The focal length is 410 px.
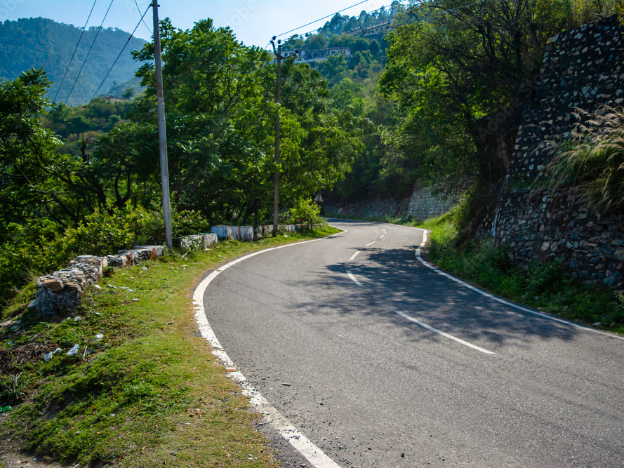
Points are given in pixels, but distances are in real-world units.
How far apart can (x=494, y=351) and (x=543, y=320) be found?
2.29 metres

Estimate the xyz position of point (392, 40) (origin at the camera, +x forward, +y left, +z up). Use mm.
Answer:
(16817, -3366, 8059)

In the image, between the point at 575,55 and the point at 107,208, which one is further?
the point at 107,208

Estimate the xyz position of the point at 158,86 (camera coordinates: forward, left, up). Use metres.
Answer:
(12.51, 4.65, 4.47)

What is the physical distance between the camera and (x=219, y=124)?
56.9ft

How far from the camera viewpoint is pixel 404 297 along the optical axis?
27.4 ft

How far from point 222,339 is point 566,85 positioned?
11002 millimetres

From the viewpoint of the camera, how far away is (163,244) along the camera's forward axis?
497 inches

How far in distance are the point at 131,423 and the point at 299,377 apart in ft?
5.45

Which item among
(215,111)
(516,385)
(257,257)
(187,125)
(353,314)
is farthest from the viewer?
(215,111)

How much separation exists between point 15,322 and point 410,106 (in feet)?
51.4

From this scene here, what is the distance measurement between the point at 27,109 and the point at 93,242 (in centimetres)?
846

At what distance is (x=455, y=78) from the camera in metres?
15.7

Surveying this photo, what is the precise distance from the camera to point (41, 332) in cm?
594

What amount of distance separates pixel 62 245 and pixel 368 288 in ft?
25.1

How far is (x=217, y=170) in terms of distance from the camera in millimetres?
16656

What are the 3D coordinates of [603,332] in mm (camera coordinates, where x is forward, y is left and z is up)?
(6245, -4583, -1557)

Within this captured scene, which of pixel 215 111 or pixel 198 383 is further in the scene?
pixel 215 111

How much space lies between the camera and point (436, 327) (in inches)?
247

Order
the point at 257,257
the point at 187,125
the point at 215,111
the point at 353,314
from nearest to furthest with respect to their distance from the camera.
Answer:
the point at 353,314, the point at 257,257, the point at 187,125, the point at 215,111

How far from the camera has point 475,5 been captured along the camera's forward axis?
14.2m

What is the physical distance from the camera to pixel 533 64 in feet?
42.9

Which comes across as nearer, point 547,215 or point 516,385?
point 516,385
